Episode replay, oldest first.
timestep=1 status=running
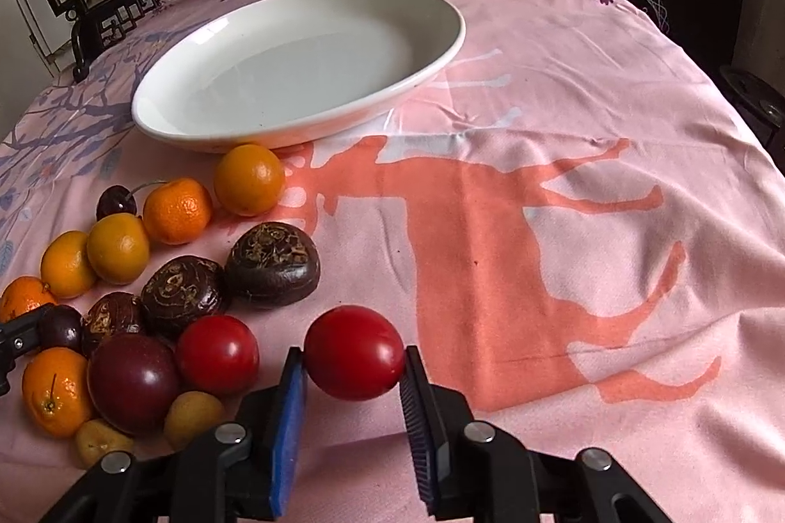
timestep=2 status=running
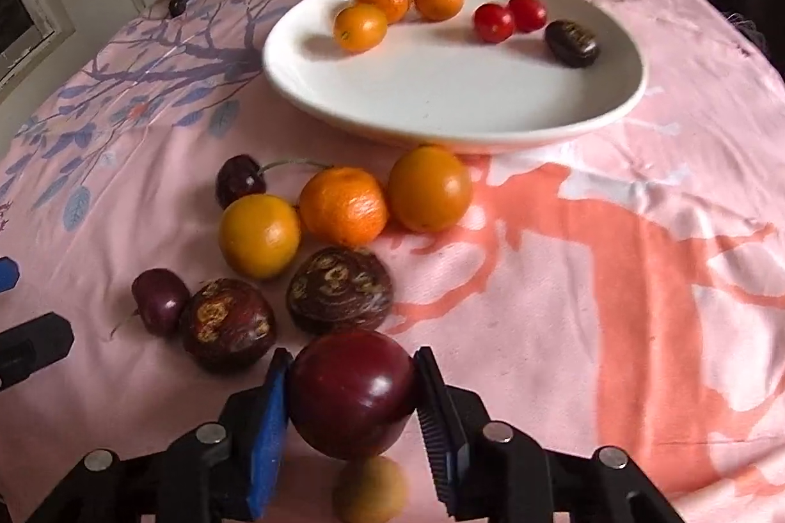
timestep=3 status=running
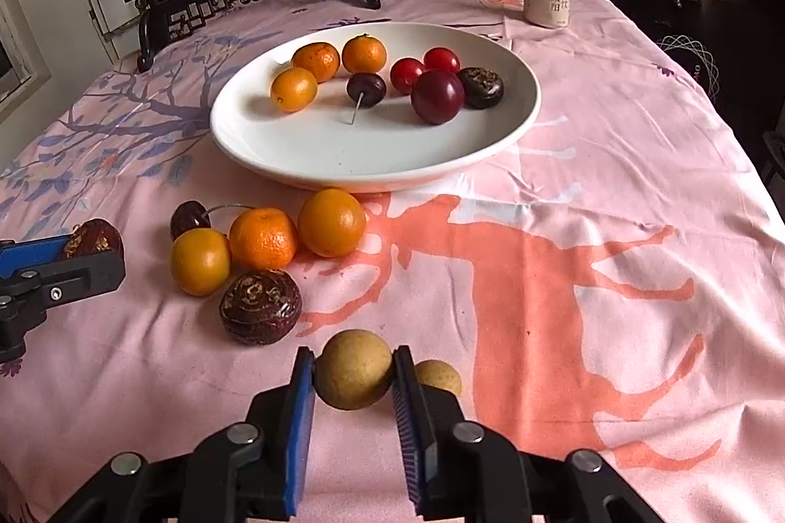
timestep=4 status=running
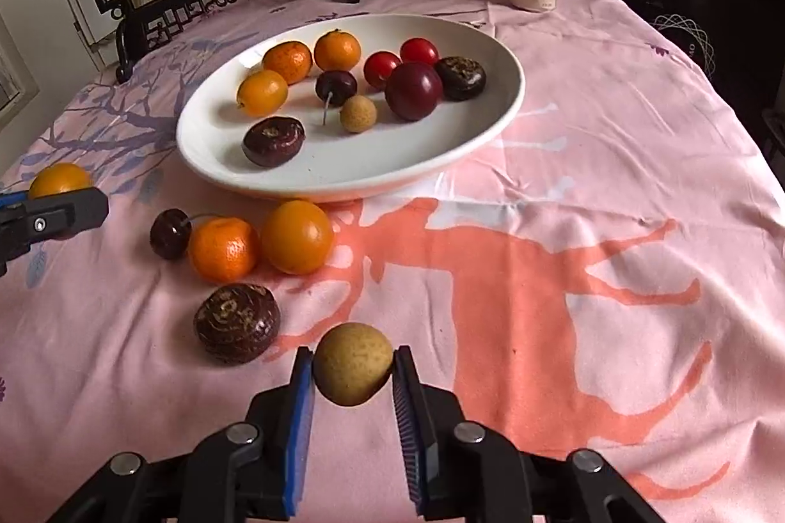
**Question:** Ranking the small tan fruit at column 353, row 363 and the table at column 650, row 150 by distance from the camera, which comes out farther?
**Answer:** table

